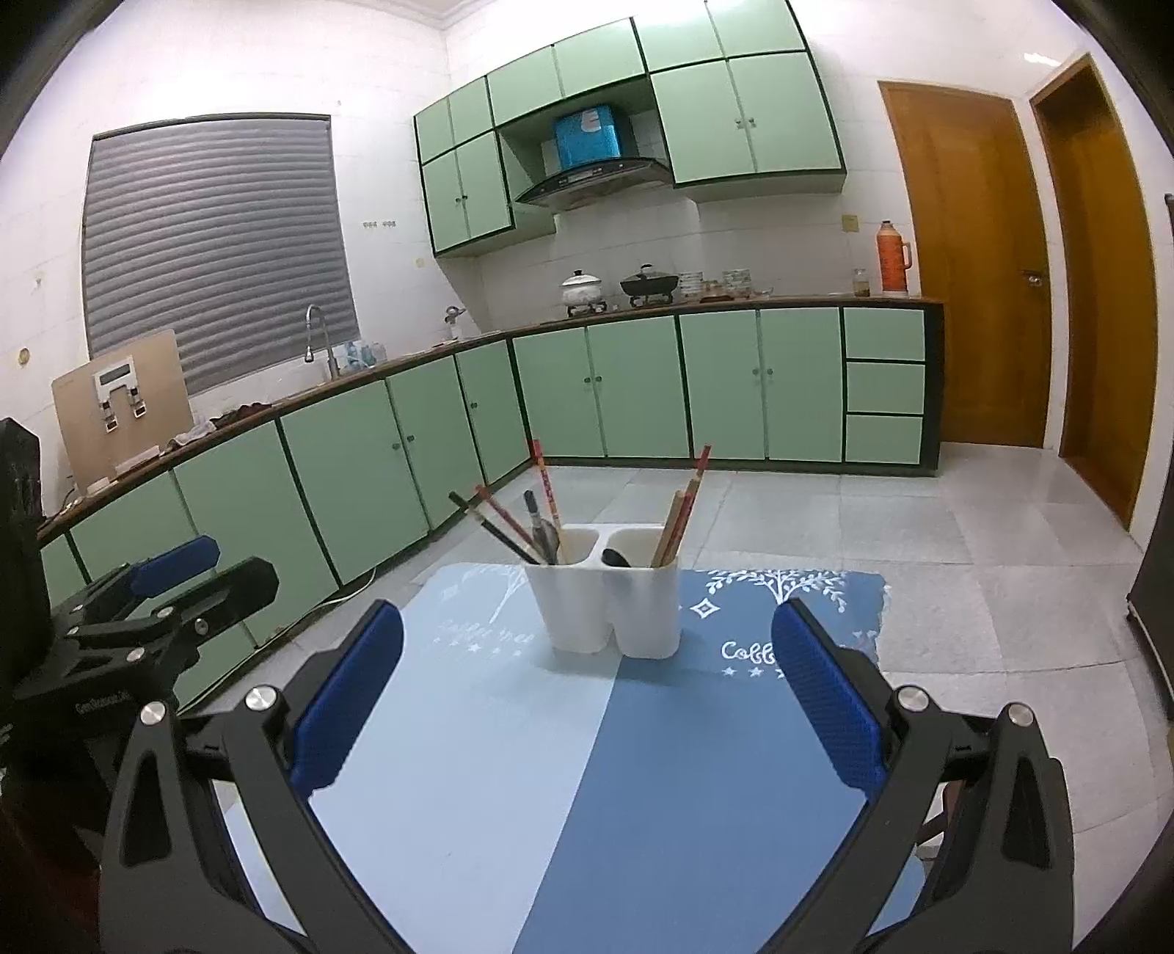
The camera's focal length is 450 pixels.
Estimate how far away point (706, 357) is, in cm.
190.5
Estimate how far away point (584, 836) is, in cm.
26.2
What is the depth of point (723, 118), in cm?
144.2
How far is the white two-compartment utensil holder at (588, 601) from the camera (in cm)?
43.7
